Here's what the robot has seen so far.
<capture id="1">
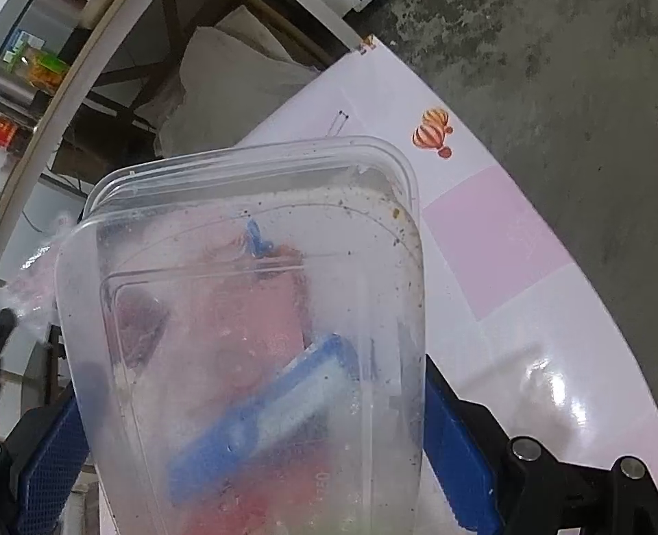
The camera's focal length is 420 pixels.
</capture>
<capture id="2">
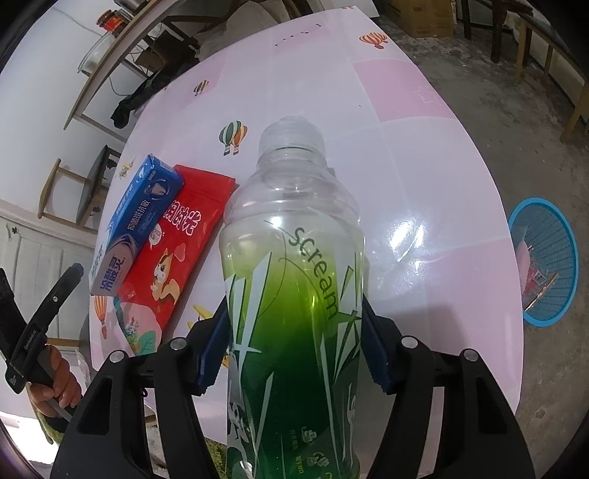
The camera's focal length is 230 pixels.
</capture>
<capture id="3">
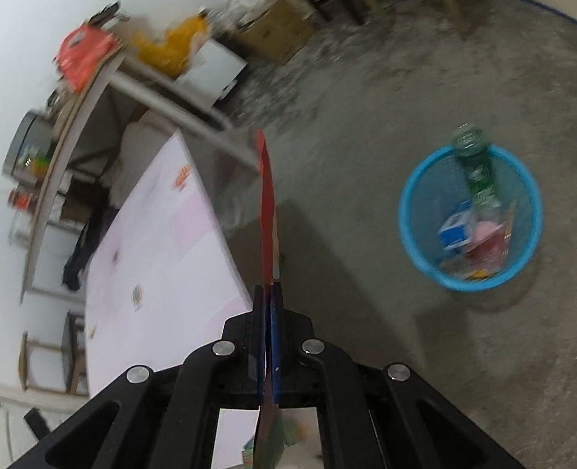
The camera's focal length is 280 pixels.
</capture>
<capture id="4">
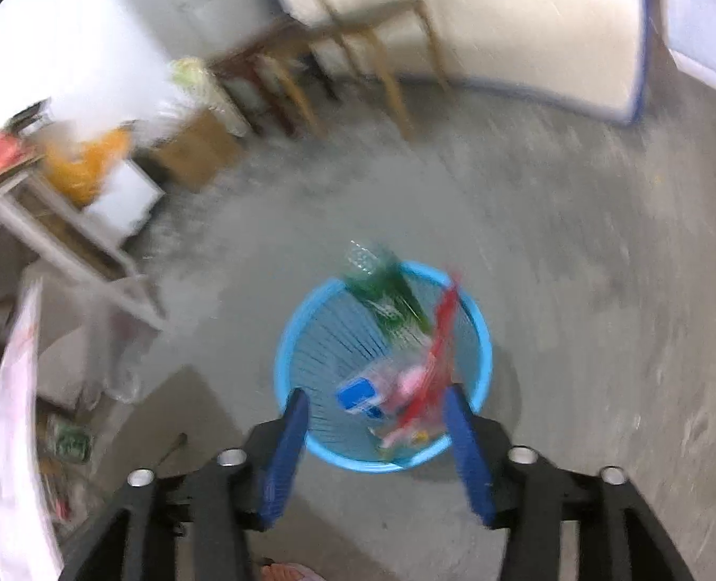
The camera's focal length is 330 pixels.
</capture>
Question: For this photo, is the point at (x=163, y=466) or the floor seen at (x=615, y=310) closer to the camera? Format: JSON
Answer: {"answer": "floor seen at (x=615, y=310)"}

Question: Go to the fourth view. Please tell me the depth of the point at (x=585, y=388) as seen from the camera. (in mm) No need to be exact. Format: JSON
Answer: {"answer_mm": 408}

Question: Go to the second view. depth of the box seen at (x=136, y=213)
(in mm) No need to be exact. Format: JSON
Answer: {"answer_mm": 198}

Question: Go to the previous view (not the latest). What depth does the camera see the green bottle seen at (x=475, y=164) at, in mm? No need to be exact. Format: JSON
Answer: {"answer_mm": 350}

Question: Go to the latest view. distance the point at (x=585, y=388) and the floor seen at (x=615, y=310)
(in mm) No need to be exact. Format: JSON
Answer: {"answer_mm": 159}

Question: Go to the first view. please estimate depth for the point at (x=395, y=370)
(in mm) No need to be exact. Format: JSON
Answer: {"answer_mm": 87}

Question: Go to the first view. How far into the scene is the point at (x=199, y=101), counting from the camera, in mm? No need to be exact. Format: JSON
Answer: {"answer_mm": 1153}

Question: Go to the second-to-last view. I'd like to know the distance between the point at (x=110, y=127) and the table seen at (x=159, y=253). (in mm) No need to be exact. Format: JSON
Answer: {"answer_mm": 1584}

